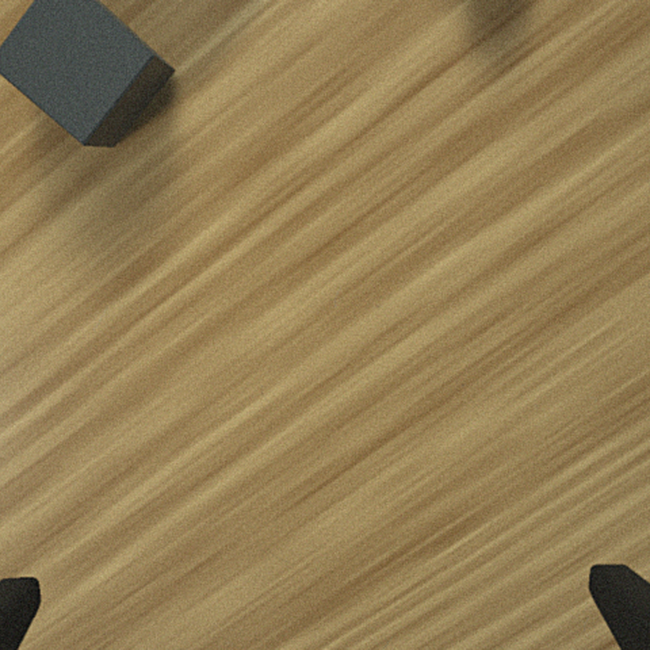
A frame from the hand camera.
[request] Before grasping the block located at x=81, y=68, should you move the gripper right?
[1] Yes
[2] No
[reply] 2
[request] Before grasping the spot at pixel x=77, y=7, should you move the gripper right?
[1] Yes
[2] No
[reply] 2
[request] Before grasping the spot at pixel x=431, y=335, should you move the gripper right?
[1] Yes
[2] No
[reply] 1
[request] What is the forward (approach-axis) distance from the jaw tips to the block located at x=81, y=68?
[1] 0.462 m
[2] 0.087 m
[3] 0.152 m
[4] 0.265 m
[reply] 2
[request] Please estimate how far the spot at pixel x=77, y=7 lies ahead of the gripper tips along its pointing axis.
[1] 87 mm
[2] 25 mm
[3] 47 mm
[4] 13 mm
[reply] 1
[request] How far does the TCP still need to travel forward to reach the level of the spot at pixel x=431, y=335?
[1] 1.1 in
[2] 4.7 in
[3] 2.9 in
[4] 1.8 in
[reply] 2
